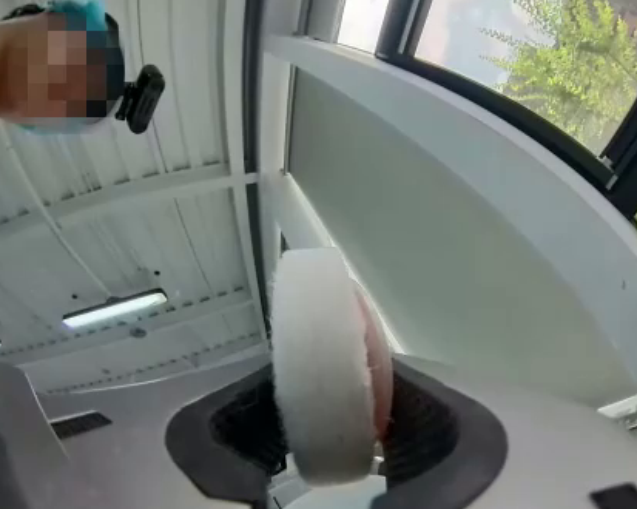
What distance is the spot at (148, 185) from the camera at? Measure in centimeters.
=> roughly 168.9 cm
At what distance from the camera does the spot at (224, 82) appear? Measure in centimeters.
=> roughly 121.4 cm
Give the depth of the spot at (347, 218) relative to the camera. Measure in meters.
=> roughly 1.162 m
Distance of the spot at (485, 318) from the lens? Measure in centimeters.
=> roughly 59.8 cm
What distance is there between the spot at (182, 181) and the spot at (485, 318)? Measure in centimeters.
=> roughly 216.8 cm
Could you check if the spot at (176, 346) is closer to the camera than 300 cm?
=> no
